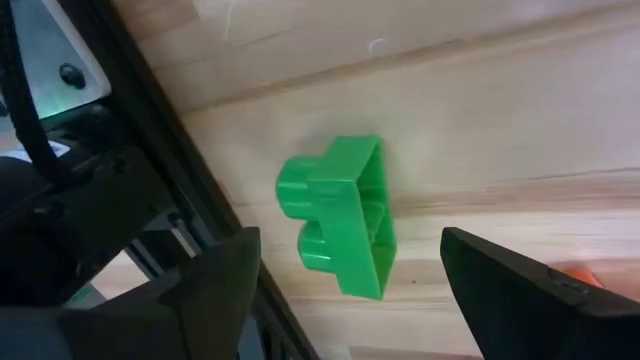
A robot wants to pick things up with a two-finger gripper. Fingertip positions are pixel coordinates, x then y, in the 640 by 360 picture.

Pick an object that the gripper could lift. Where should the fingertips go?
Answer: [[264, 217], [440, 195]]

